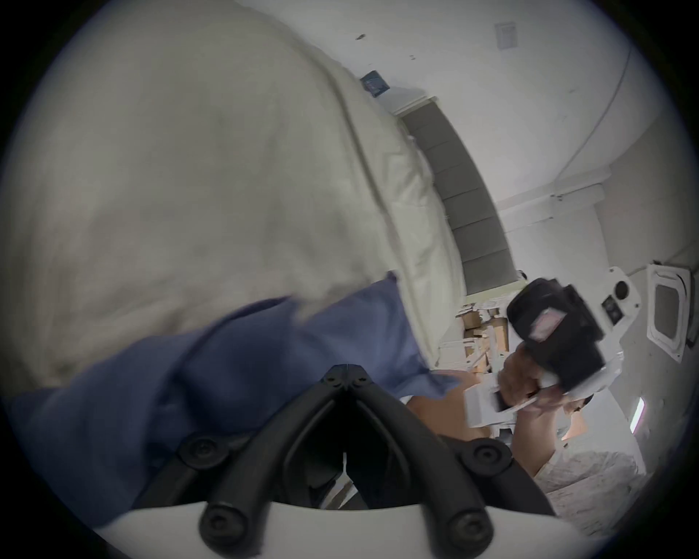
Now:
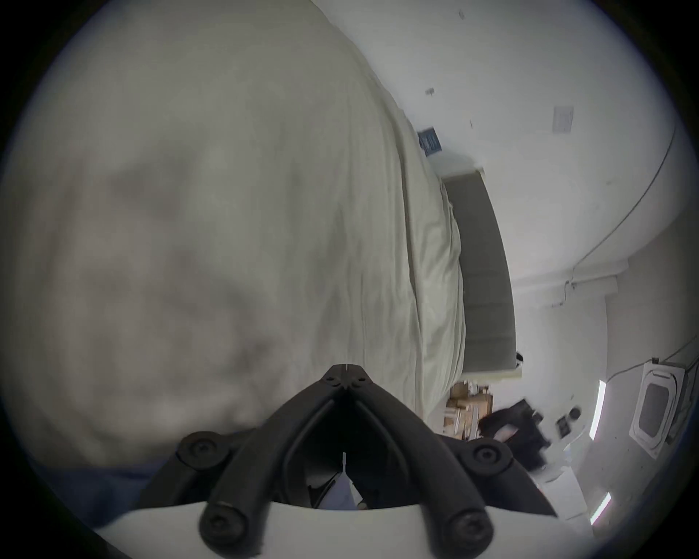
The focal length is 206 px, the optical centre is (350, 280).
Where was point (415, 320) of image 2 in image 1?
[391, 237]
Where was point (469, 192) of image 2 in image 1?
[427, 121]
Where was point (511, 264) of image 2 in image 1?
[492, 187]
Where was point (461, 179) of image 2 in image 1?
[417, 112]
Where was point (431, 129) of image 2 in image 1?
[374, 71]
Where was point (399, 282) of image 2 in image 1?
[361, 201]
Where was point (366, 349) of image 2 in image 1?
[335, 259]
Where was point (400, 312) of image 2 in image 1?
[369, 227]
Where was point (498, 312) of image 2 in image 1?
[485, 229]
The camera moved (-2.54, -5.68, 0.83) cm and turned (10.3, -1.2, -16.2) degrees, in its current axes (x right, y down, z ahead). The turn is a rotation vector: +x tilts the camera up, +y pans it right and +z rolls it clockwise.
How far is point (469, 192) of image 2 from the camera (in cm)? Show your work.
Match in image 1: (427, 121)
Lens distortion: too large to triangulate
Depth by eye ≈ 101.2 cm
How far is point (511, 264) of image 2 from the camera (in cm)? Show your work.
Match in image 1: (492, 187)
Lens distortion: too large to triangulate
Depth by eye ≈ 264.3 cm
